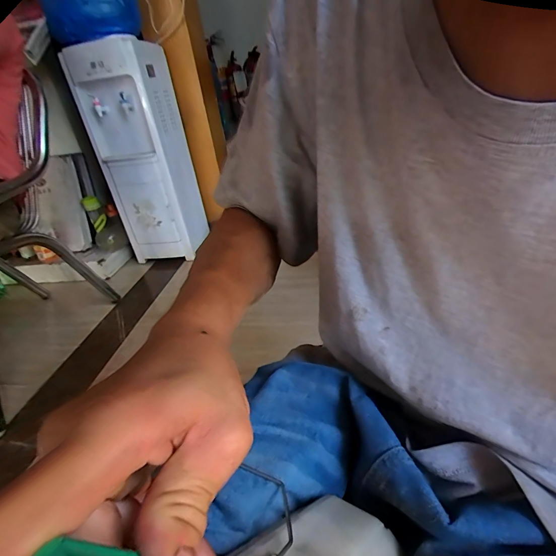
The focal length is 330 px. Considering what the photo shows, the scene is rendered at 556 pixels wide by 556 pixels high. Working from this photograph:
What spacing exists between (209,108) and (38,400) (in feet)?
3.947

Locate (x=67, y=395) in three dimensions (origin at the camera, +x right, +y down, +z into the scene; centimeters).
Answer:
(-59.4, 33.1, 92.2)

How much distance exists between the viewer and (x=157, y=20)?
3.594ft

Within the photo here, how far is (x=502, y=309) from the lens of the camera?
200mm

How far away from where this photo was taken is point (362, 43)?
201 mm

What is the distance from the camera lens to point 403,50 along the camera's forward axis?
18.1 cm

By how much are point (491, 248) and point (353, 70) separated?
13.9cm

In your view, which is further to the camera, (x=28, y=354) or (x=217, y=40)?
(x=217, y=40)

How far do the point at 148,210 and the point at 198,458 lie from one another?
4.472ft

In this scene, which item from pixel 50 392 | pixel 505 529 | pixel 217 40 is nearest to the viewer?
pixel 505 529

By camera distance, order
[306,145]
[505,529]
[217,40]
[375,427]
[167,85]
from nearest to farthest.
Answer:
[505,529] < [375,427] < [306,145] < [167,85] < [217,40]

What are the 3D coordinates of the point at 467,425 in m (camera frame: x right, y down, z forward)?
(0.123, 0.096, 0.212)

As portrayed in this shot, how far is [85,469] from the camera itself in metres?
0.094

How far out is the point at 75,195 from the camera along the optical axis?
143.4cm

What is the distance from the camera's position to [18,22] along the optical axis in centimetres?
90.7

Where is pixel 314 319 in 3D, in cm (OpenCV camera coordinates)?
(11.3, 12.9, 102.7)

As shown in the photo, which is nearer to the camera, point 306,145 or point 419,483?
point 419,483

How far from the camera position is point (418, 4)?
0.169 meters

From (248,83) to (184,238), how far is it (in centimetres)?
164.2

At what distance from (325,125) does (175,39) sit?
4.115ft

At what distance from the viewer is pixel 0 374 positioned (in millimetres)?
905

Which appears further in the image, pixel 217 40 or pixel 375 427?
pixel 217 40

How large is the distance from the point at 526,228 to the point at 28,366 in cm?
119.9
